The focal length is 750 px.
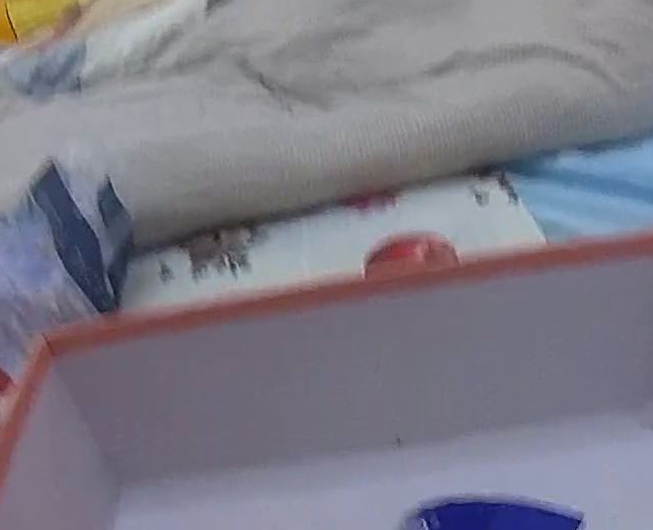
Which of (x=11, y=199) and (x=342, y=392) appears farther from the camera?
(x=11, y=199)

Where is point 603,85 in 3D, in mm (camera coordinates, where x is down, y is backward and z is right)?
(-166, -623, 241)

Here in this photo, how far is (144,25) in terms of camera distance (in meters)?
0.98

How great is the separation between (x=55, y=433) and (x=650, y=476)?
0.31 m

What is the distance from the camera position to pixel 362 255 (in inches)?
22.00

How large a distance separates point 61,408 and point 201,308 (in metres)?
0.09

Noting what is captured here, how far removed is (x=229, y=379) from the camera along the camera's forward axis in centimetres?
38.0

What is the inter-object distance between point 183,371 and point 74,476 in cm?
8.2

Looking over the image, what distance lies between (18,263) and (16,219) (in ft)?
0.17

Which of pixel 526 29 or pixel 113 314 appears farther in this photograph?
pixel 526 29

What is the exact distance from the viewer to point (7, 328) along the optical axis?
19.88 inches

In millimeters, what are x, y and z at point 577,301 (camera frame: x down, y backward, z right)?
(16, -355, 123)

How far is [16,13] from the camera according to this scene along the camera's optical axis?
150.8 centimetres

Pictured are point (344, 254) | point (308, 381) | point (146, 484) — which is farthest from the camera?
point (344, 254)

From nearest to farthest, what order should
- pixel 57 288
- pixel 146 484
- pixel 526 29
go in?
1. pixel 146 484
2. pixel 57 288
3. pixel 526 29

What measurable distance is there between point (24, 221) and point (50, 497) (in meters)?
0.25

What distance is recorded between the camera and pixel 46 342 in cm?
36.7

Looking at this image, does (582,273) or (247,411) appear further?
(247,411)

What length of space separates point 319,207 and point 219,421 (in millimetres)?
273

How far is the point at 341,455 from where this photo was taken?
408 mm

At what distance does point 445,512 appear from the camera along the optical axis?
300 millimetres

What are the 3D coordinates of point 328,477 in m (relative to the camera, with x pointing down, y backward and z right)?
(0.116, -0.399, 0.001)

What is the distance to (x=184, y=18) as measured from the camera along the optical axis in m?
0.97
